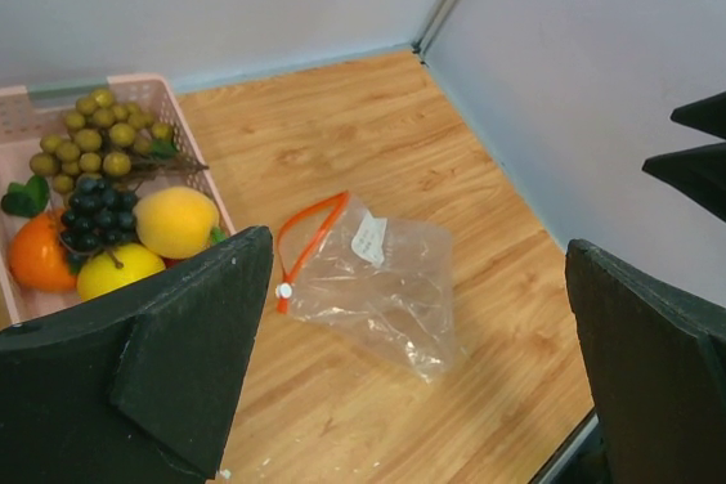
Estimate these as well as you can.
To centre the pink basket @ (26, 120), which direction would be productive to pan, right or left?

left

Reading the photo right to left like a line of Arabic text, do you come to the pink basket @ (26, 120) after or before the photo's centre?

after

